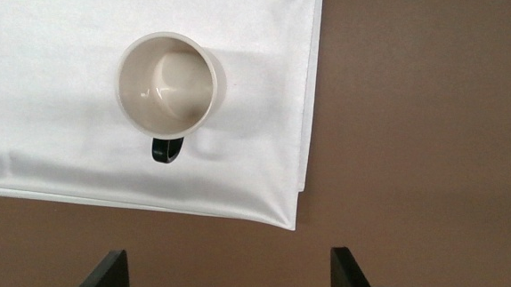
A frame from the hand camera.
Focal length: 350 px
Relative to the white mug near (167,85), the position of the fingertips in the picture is lower.
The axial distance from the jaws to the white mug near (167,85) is 23.9 centimeters.
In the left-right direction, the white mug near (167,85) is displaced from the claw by 8.4 centimeters left.
